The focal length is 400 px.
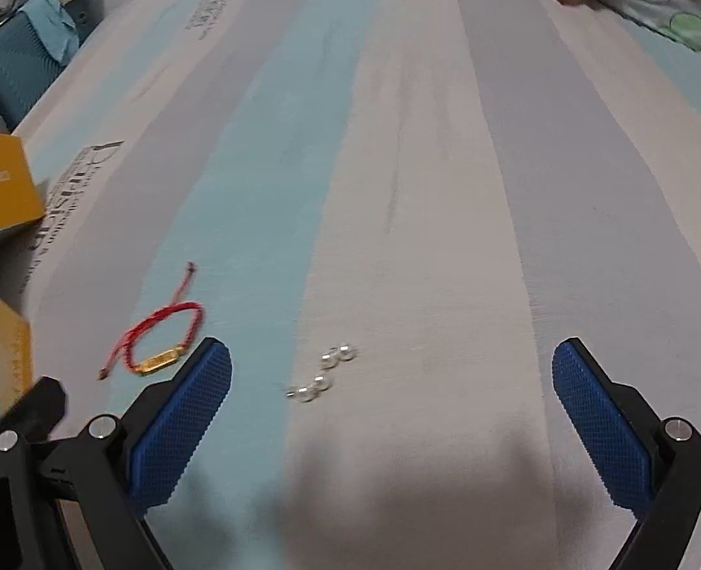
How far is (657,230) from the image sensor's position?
24.3 centimetres

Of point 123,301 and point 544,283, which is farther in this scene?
point 123,301

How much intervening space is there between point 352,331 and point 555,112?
0.999ft

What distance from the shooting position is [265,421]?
231 millimetres

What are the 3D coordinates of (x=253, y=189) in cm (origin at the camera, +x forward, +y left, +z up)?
(35.1, 9.0, 8.5)

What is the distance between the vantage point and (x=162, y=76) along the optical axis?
57.6 centimetres

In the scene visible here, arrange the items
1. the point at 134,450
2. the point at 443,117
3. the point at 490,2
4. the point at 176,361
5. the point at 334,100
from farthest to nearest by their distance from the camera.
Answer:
the point at 490,2, the point at 334,100, the point at 443,117, the point at 176,361, the point at 134,450

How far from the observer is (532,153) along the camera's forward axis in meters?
0.31

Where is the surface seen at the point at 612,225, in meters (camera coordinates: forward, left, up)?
(0.255, -0.199, 0.040)

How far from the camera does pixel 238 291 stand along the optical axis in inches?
11.32

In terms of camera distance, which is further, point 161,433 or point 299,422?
point 299,422

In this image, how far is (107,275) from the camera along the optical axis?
0.33 m

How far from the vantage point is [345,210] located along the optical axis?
1.031ft

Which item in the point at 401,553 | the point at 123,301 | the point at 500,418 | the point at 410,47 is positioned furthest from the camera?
the point at 410,47

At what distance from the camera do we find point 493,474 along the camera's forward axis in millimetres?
191

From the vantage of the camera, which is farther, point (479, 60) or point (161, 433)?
point (479, 60)

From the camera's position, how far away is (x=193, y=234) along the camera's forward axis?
332 mm

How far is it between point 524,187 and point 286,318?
210 millimetres

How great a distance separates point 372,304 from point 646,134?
12.86 inches

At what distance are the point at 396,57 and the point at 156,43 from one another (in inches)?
22.43

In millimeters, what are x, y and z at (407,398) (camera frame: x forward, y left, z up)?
(224, -31, -66)

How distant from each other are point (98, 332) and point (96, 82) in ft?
2.13

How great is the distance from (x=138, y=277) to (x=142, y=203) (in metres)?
0.10
